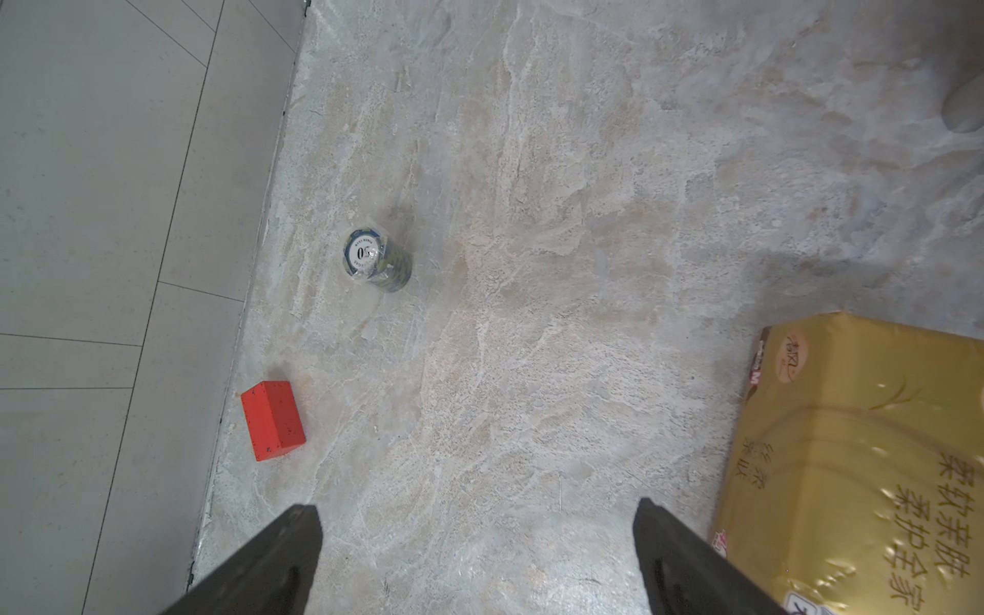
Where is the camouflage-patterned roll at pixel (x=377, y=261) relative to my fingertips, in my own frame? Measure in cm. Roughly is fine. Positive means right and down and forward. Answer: -8, -1, +19
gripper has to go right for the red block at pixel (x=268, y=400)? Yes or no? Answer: No.
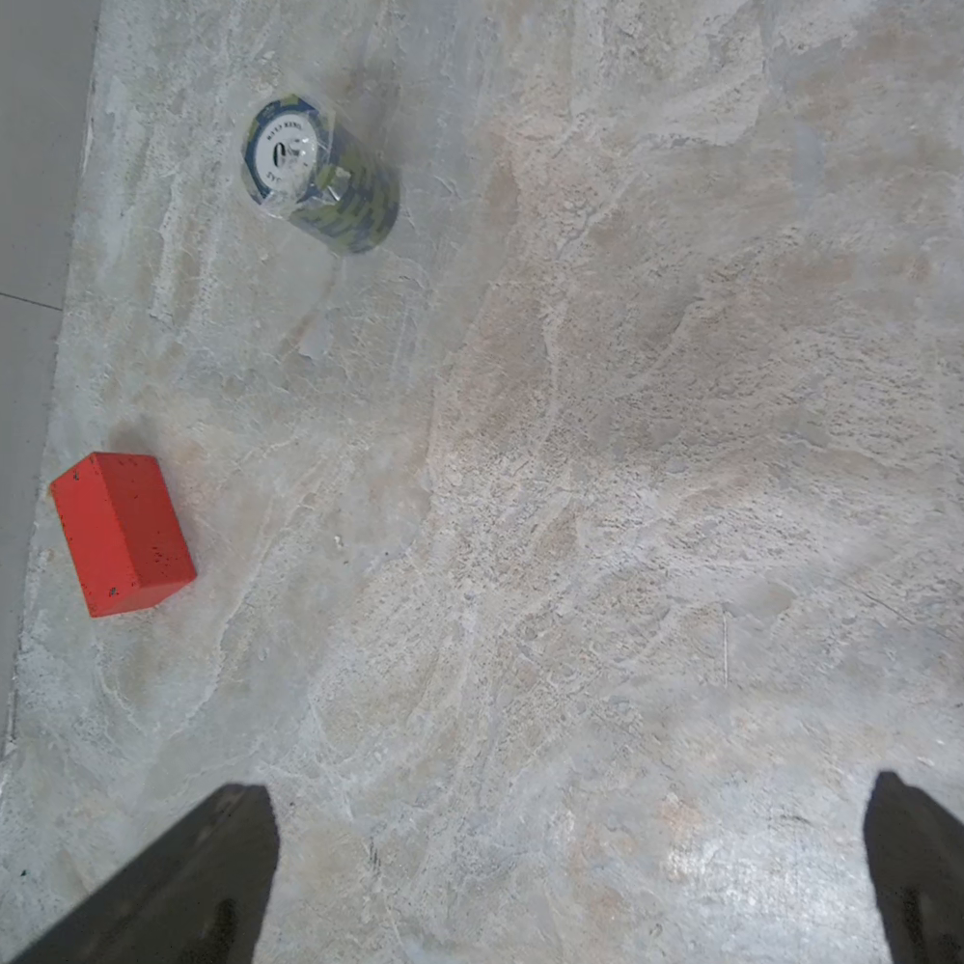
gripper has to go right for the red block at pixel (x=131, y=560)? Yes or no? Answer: No.
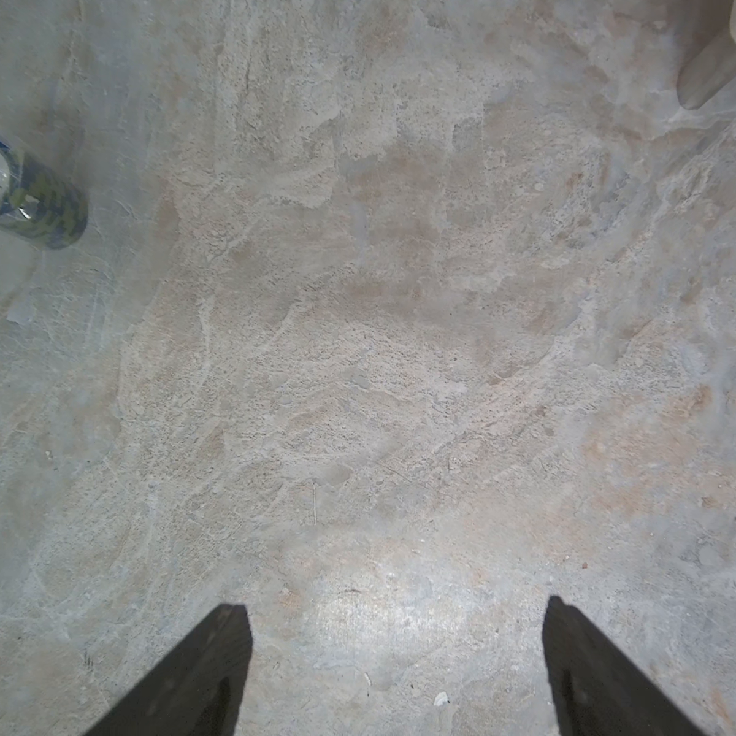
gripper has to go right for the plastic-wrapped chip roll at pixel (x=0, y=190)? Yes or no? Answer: No.
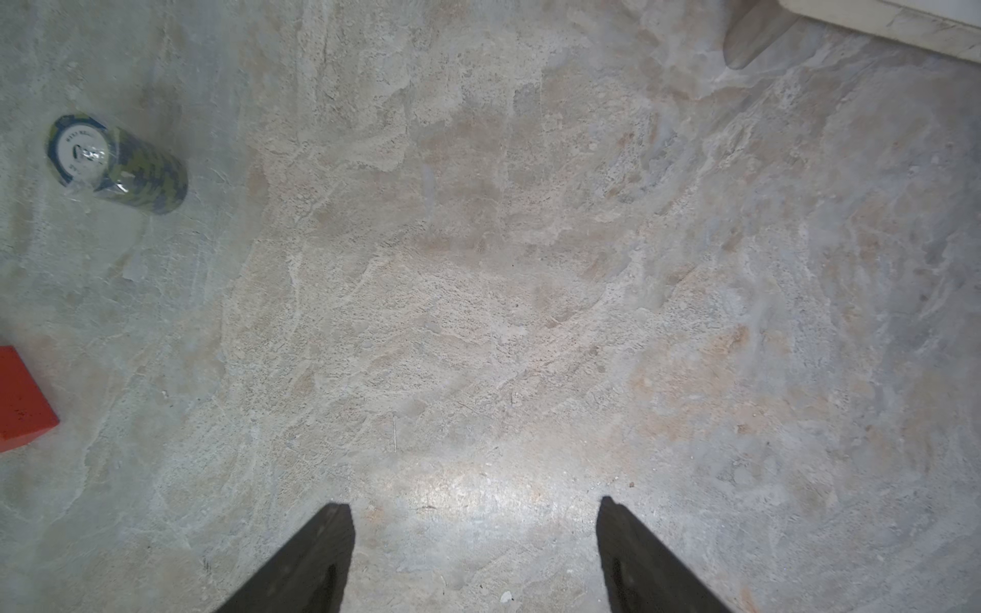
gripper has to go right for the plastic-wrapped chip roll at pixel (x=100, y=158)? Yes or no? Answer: No.
